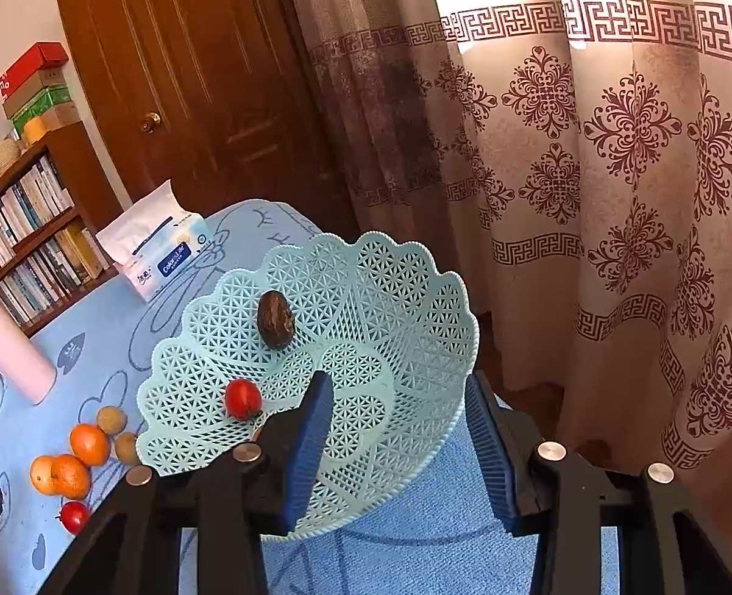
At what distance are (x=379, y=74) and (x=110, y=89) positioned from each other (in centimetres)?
95.5

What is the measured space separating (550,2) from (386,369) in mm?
523

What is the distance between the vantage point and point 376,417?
0.217 m

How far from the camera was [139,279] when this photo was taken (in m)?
0.392

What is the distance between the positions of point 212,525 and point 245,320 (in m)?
0.236

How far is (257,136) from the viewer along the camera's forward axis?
116.6 cm

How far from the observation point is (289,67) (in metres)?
1.064

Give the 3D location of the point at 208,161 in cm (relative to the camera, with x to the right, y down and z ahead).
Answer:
(-55.5, -46.4, 116.4)

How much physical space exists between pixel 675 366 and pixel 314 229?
0.494 m

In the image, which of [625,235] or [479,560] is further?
[625,235]

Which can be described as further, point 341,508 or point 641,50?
point 641,50

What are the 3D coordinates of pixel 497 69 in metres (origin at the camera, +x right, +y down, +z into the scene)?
(0.182, -0.327, 0.439)

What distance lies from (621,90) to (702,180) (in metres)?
0.119

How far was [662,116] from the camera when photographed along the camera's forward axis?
0.277 metres

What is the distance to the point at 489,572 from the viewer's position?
130 millimetres

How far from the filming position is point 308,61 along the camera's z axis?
41.93 inches

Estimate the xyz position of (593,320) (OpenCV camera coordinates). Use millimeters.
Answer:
(315, 34, 452)

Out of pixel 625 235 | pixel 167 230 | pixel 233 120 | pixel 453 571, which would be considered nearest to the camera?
pixel 453 571

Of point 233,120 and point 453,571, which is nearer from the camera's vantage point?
point 453,571

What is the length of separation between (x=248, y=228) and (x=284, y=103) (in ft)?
2.908

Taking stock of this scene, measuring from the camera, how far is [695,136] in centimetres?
25.5

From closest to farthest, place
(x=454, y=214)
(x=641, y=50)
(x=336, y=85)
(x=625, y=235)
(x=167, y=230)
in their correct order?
(x=641, y=50) → (x=625, y=235) → (x=167, y=230) → (x=336, y=85) → (x=454, y=214)

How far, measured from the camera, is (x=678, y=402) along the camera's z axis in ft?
0.984
